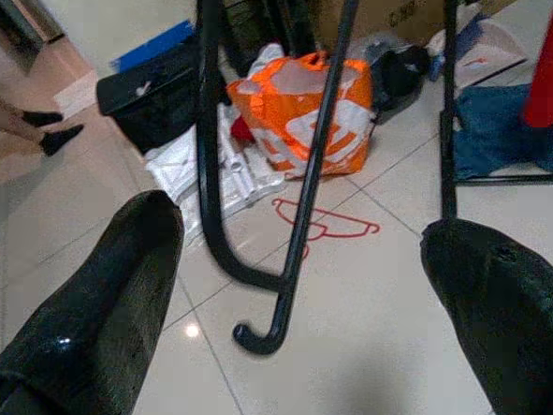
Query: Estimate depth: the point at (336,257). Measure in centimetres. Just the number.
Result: 96.3
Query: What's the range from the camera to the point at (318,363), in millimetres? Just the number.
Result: 829
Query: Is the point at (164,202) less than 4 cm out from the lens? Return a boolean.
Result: False
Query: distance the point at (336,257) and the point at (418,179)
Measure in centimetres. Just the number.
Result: 31.1
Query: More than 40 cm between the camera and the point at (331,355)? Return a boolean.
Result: True
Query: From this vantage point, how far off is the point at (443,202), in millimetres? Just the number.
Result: 915
